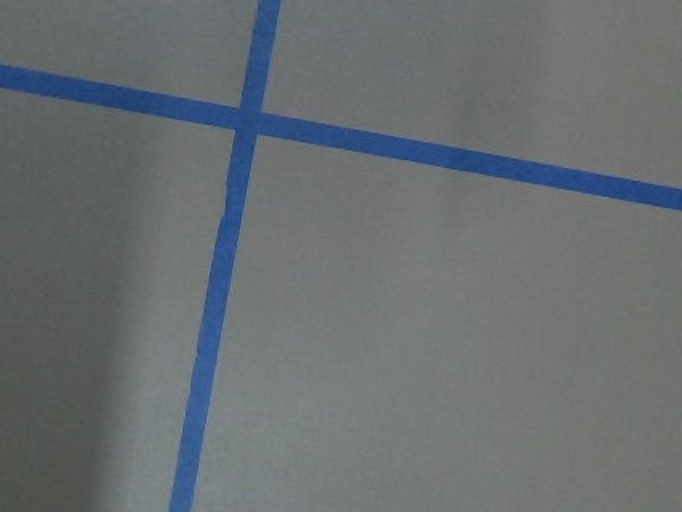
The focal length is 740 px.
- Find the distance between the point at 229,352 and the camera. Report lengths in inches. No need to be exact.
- It's roughly 13 inches from the lens.
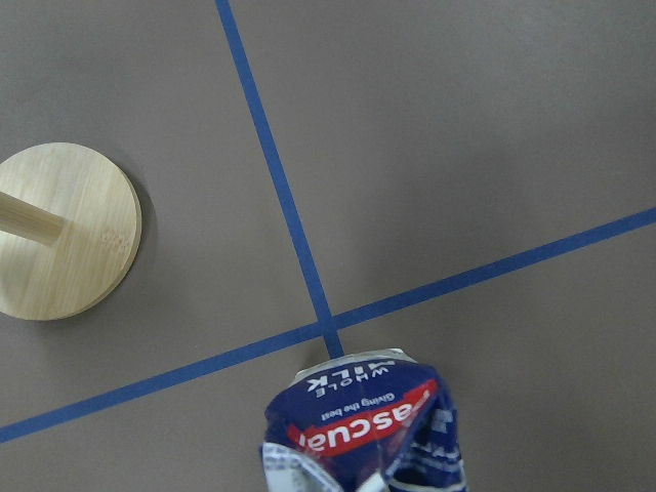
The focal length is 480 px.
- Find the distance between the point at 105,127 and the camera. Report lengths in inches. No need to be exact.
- It's roughly 14 inches from the lens.
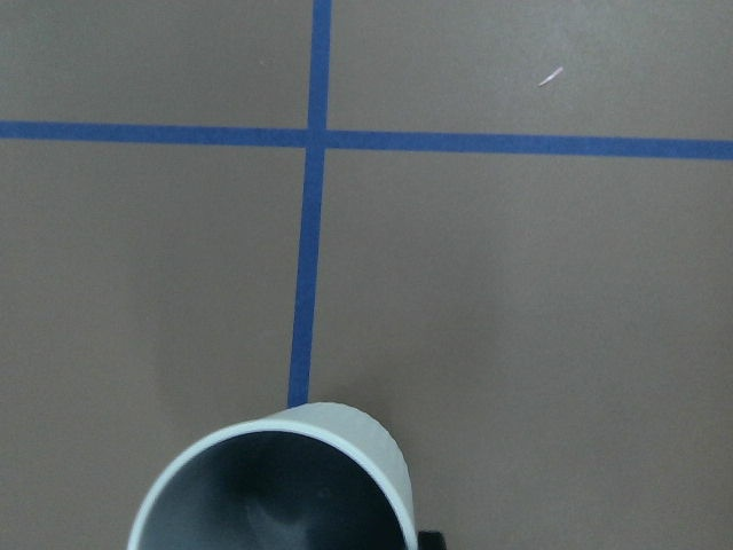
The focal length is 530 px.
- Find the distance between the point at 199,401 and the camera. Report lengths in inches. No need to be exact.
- It's roughly 10 inches from the lens.
